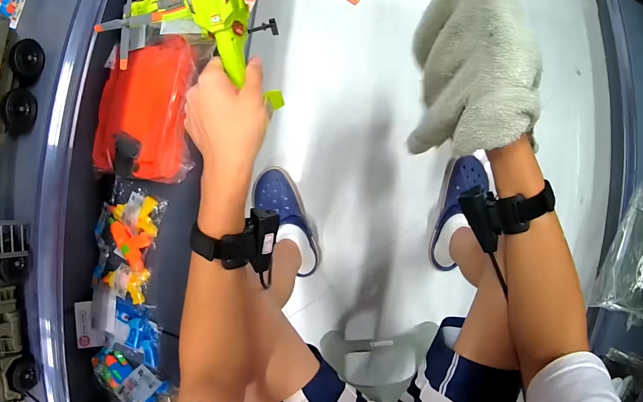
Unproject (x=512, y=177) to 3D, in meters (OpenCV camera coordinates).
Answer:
(0.178, -0.019, 0.294)

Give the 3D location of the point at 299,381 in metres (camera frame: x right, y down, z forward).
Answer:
(-0.022, 0.241, 0.429)

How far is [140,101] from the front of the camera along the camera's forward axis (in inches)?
31.14

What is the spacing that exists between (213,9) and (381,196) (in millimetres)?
703

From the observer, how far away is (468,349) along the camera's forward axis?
42.4cm

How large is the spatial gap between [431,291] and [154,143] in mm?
834

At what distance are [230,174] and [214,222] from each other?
0.05 meters

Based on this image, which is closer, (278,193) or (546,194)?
(546,194)

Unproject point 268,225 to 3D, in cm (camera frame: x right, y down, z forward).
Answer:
(-5.7, 2.7, 38.7)

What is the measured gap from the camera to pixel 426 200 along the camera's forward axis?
92.9 centimetres

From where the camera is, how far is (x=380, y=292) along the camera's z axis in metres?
0.95

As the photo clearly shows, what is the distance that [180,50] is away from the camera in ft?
2.59

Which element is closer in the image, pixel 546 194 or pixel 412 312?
pixel 546 194

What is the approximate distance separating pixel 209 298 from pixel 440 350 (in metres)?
0.37

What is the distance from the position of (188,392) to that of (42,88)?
46.2 centimetres

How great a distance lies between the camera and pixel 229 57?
0.35 meters

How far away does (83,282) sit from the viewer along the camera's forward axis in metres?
0.80

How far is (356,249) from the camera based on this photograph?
95.0 cm

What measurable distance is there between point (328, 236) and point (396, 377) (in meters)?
0.47

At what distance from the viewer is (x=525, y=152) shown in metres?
0.29
